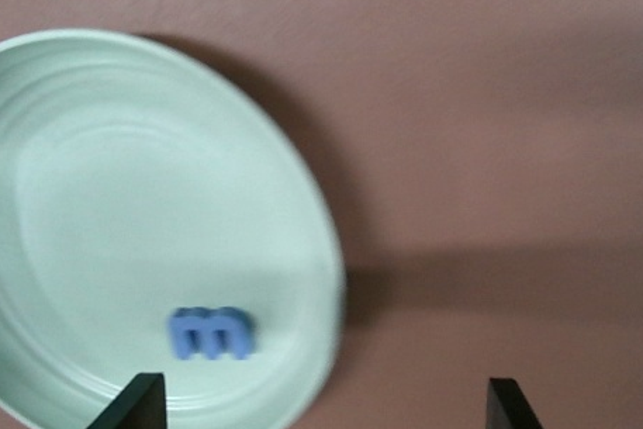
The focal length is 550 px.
Question: Suppose the blue letter stays put and the gripper edges right from the camera's view. Does the gap between them shrink?
A: no B: yes
Answer: A

Question: If the blue letter were shoved to the right across the picture, would it head toward the edge or the middle?
A: the edge B: the middle
Answer: B

